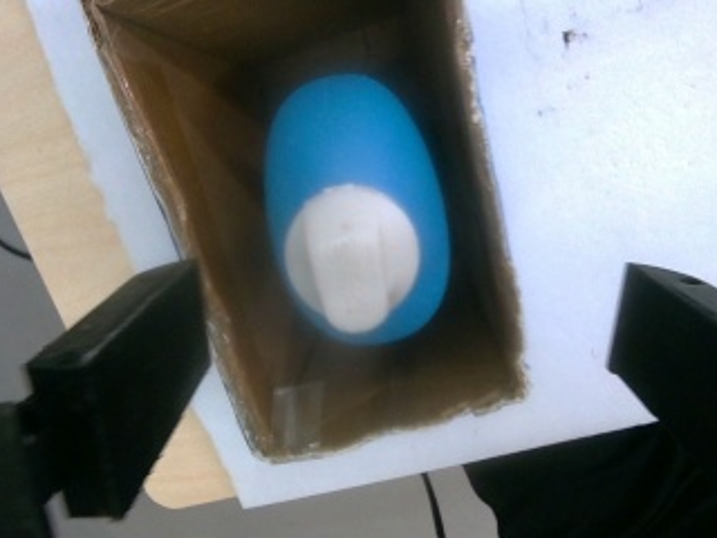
<question>Which is nearer to us in this shot, the white sheet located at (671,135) or the blue bottle?</question>
<answer>The blue bottle</answer>
<question>Checking: how far is the open box from my camera right now? A rough figure will do.</question>
<answer>Around 154 mm</answer>
<question>Planning a pinch grasp on the white cap: how wide is it? A rough figure will do.</question>
<answer>Around 32 mm</answer>
<question>How far is the white cap from where the picture was taken? A rough figure will do.</question>
<answer>Around 109 mm</answer>
<question>What's the as-the-crow-flies distance from the white cap located at (352,263) to the white sheet? A rough figure will do.</question>
<answer>Around 264 mm</answer>
